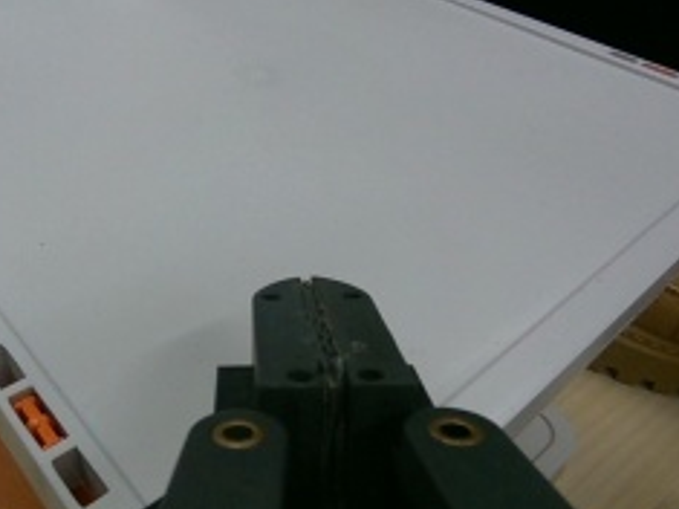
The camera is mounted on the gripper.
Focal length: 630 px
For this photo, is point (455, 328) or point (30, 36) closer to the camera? point (455, 328)
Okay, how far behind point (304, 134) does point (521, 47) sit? around 6.3 centimeters
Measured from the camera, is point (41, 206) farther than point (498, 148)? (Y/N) N
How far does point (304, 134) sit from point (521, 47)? around 10.5 centimeters
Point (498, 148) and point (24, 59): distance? around 14.5 centimeters
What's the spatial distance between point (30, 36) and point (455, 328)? around 17.4 centimeters
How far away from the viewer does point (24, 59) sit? around 18.7 centimeters
